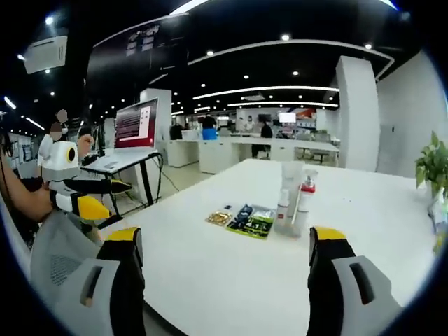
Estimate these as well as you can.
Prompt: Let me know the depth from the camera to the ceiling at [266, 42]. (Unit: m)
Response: It's about 2.065 metres away.

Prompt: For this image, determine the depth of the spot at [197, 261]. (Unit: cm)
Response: It's 27.2 centimetres away.

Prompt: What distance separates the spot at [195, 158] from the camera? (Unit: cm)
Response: Maybe 430.0 centimetres.

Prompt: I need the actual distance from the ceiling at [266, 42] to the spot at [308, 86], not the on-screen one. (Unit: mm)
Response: About 2714 millimetres.

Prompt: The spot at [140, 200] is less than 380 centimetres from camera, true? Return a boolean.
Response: True

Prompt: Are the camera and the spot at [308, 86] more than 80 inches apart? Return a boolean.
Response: True

